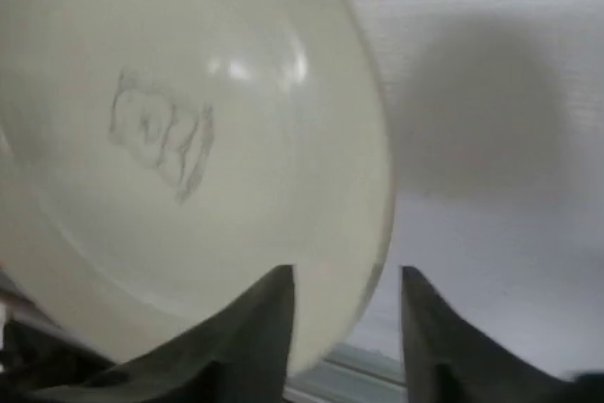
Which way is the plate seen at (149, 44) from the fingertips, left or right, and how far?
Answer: Left by 6.9 cm
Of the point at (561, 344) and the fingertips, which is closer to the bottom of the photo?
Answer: The point at (561, 344)
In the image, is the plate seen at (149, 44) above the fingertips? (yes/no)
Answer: Yes
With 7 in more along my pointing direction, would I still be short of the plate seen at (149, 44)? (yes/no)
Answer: No
